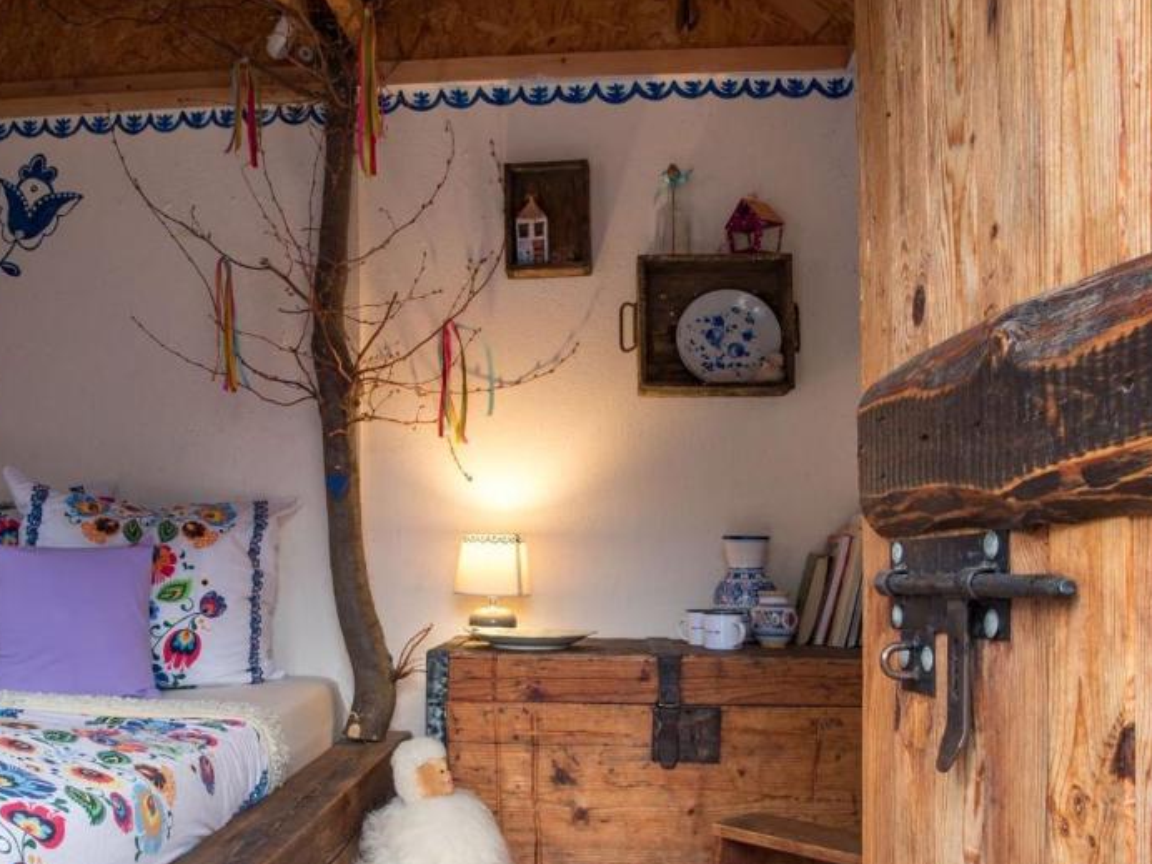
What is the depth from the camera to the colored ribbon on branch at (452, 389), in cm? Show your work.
Edge pixels: (454, 321), (452, 441)
Real span across the view ≈ 35.4 cm
Span in the image = √((454 - 452)² + (441 - 321)²) = 120 px
Focal length ≈ 1060 px
Depth = focal length · real span / span in the image = 1060 · 35.4 / 120 = 312.7 cm
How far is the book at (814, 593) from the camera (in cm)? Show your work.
Edge pixels: (824, 552), (800, 645)
Real span across the view ≈ 26.6 cm
Span in the image = √((824 - 800)² + (645 - 552)²) = 96 px
Depth = focal length · real span / span in the image = 1060 · 26.6 / 96 = 293.7 cm
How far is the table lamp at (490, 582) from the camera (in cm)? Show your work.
Edge pixels: (490, 533), (490, 629)
Real span across the view ≈ 26.5 cm
Span in the image = 629 - 533 = 96 px
Depth = focal length · real span / span in the image = 1060 · 26.5 / 96 = 292.6 cm
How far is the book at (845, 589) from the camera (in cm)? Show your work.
Edge pixels: (857, 536), (824, 645)
Real span across the view ≈ 30.6 cm
Span in the image = √((857 - 824)² + (645 - 536)²) = 114 px
Depth = focal length · real span / span in the image = 1060 · 30.6 / 114 = 284.5 cm
